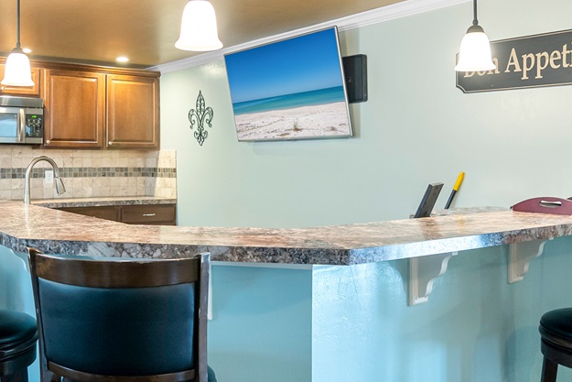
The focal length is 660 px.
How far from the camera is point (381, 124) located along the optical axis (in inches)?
161

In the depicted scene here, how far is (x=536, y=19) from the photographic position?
11.1 feet

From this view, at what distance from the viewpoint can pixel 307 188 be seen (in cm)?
460

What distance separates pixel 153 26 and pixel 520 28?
89.5 inches

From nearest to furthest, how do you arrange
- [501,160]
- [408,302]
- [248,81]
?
[408,302] → [501,160] → [248,81]

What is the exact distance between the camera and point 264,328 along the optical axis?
6.05ft

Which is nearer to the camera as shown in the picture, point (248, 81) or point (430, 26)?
point (430, 26)

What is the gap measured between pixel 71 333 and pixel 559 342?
1.64m

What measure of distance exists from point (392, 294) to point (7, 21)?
3.33 meters

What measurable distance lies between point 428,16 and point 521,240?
6.90 feet

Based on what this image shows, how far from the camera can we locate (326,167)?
14.6 ft

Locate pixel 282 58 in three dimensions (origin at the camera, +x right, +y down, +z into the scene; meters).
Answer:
(-0.04, -0.91, 4.63)

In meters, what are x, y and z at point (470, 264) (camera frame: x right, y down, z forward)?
(0.64, 0.26, 2.40)

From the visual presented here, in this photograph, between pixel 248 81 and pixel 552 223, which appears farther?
pixel 248 81

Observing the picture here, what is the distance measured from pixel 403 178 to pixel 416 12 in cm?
93

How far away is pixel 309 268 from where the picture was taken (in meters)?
1.81

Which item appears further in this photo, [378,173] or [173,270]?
[378,173]

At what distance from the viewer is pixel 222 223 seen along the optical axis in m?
5.43

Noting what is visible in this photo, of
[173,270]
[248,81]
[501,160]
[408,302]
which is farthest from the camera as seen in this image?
[248,81]

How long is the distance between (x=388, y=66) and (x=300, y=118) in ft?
2.49

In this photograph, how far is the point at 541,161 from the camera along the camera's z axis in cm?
335

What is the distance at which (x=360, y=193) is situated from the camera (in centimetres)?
424

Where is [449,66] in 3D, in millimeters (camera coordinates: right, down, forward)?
(874, -667, 3761)
